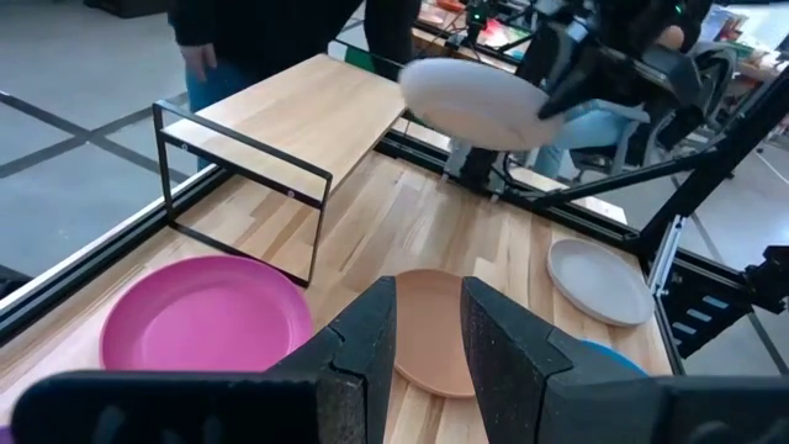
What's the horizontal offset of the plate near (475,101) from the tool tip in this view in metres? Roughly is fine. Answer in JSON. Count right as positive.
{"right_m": 0.07}
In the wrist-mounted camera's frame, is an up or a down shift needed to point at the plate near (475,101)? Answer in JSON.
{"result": "up"}
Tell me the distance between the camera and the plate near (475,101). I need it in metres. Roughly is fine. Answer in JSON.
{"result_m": 0.41}
